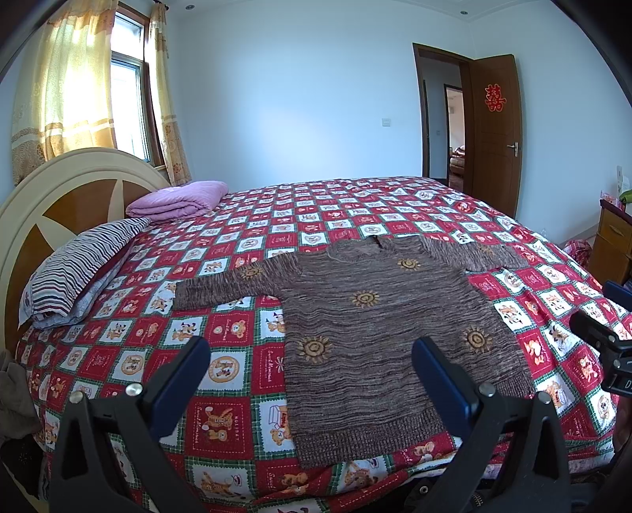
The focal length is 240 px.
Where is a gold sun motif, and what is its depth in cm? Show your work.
Location: (315, 349)
Opposite edges: (298, 350), (330, 350)
Apparent span = 330 - 298 = 32 px
True span ≈ 4.9 cm
Distance from the camera = focal length × true span / apparent span = 240 × 4.9 / 32 = 36.8 cm
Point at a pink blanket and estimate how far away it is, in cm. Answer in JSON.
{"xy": [189, 200], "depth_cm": 107.3}
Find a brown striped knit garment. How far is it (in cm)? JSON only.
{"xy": [358, 302], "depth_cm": 44.2}
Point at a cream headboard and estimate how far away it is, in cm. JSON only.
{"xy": [108, 188], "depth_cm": 90.3}
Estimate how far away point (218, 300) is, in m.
0.476
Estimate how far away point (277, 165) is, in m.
2.145
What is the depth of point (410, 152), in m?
2.199
